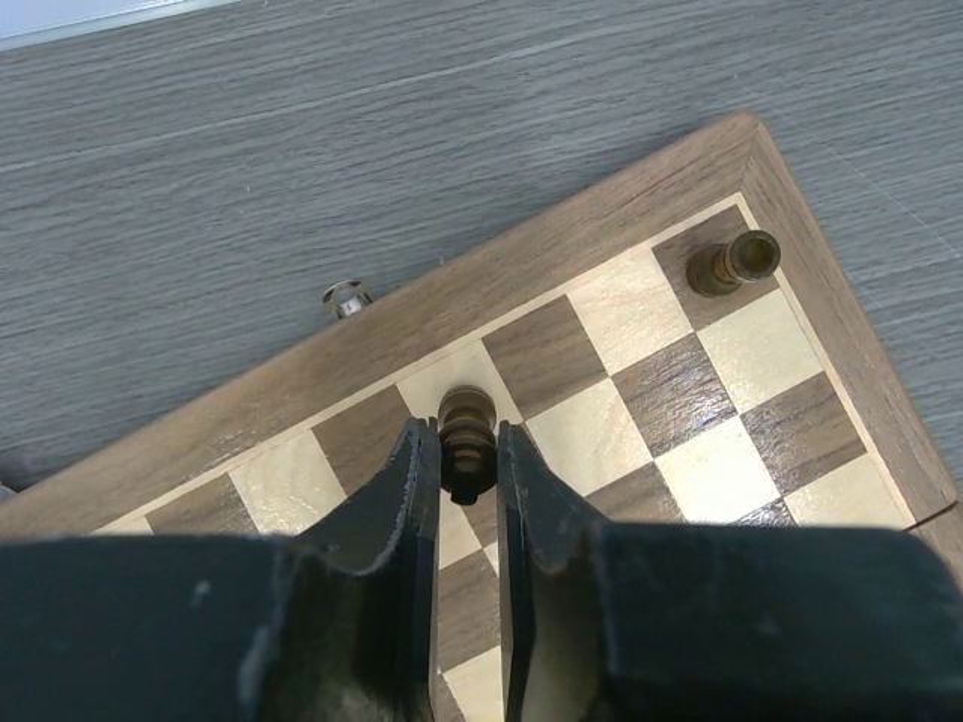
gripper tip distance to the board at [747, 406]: 0.095m
